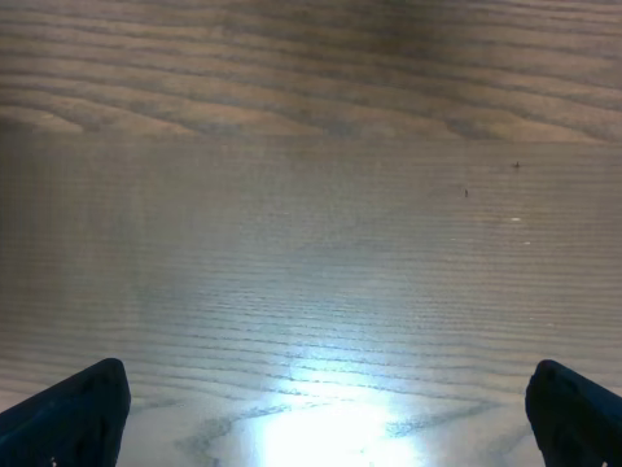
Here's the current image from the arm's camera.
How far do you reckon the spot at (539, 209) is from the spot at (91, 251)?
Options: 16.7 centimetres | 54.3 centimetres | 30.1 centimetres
30.1 centimetres
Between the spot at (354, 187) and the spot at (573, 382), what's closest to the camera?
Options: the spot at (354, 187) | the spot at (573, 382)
the spot at (573, 382)
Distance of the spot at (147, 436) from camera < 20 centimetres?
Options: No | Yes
No
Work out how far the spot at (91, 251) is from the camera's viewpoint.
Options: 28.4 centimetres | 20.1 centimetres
28.4 centimetres
